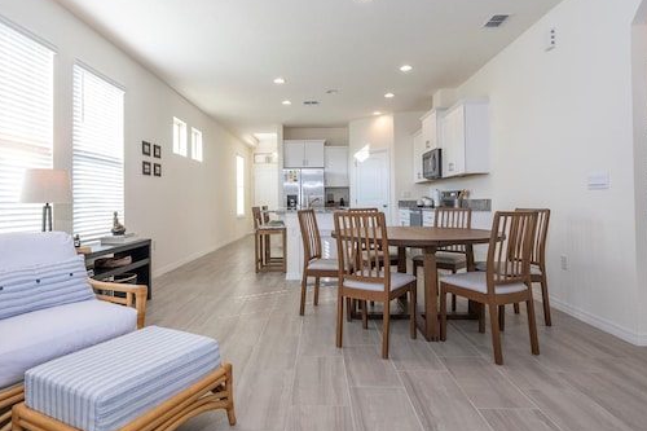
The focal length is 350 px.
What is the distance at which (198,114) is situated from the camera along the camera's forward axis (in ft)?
21.1

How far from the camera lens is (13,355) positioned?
1.39m

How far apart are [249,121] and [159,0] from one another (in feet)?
15.6

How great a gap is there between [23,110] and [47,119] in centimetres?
25

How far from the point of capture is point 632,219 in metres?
2.63

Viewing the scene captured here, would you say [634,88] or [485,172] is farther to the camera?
[485,172]

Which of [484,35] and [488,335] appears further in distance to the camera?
[484,35]

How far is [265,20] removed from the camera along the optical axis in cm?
324

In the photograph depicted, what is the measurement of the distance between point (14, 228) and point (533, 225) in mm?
3740

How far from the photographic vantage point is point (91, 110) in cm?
346

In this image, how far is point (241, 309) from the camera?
133 inches

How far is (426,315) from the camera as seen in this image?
106 inches

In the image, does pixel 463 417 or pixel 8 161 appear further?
pixel 8 161

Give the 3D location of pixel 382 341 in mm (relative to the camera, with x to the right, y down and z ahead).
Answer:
(400, 869, 2553)

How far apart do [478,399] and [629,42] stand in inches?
104

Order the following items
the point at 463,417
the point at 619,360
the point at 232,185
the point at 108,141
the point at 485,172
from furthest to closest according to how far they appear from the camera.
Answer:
1. the point at 232,185
2. the point at 485,172
3. the point at 108,141
4. the point at 619,360
5. the point at 463,417

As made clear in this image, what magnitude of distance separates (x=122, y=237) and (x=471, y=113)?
4340 mm

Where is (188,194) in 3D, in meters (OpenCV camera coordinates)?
(-2.35, -0.37, 5.94)

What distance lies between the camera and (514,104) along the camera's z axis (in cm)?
403

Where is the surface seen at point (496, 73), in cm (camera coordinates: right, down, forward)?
(212, -177, 440)

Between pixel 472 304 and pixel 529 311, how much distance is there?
77cm

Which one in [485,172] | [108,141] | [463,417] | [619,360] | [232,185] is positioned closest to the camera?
[463,417]

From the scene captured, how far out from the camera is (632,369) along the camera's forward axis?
2257 mm
